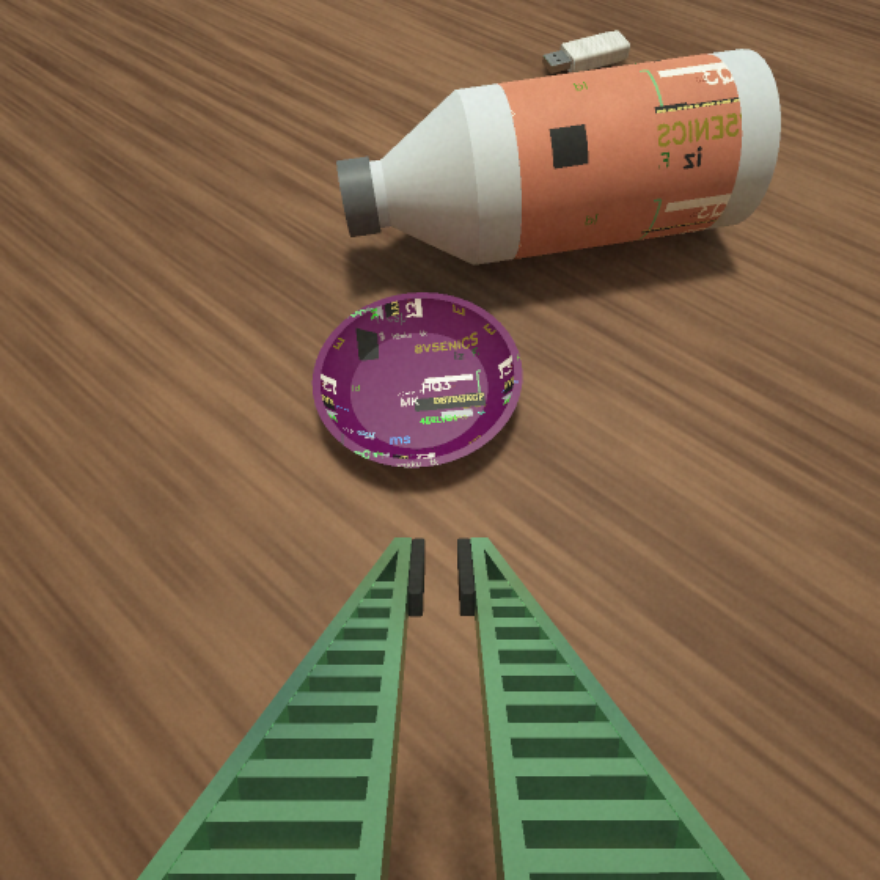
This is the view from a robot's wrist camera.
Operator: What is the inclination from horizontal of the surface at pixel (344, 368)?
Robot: approximately 42°
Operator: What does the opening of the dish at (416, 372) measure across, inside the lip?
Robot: approximately 7.5 centimeters
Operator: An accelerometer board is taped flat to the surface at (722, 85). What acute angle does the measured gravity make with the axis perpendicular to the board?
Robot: approximately 15°
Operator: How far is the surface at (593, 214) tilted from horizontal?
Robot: approximately 85°
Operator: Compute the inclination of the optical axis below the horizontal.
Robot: approximately 61°
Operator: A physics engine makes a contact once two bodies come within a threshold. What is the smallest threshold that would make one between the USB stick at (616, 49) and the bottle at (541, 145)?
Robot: approximately 8.5 centimeters
